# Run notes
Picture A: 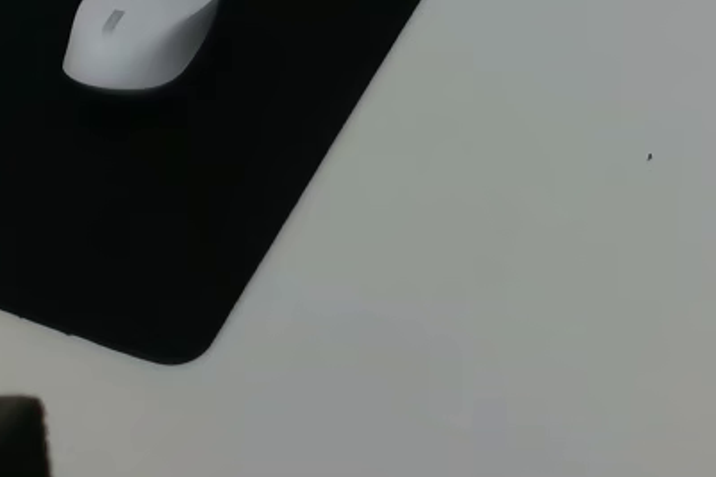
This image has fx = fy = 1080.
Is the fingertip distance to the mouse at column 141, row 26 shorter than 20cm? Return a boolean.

false

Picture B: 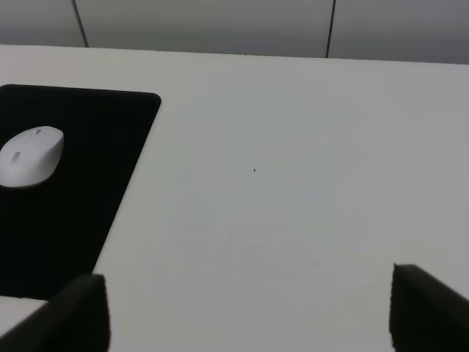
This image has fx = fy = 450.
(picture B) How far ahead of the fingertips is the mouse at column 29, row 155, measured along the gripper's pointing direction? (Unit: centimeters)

About 37.7cm along the axis.

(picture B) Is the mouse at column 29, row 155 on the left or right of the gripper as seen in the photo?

Going by the photo, left.

